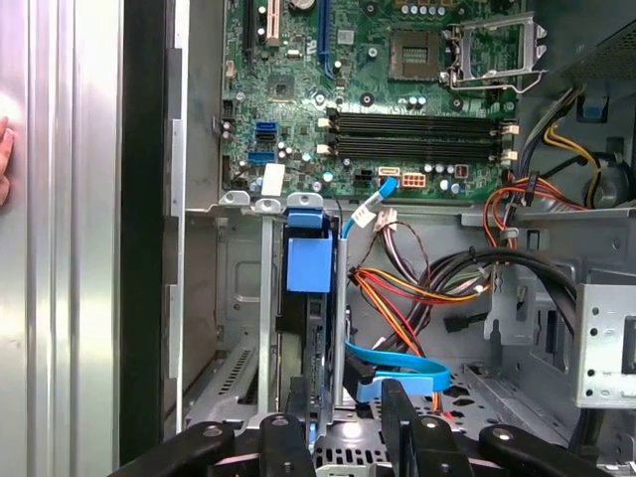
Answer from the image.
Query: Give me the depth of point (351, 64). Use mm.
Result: 322 mm.
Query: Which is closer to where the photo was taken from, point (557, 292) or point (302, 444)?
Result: Point (302, 444).
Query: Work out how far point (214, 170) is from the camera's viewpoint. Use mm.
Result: 315 mm.
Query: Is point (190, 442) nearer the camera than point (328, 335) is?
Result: Yes.
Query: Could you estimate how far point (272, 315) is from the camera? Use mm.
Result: 197 mm.
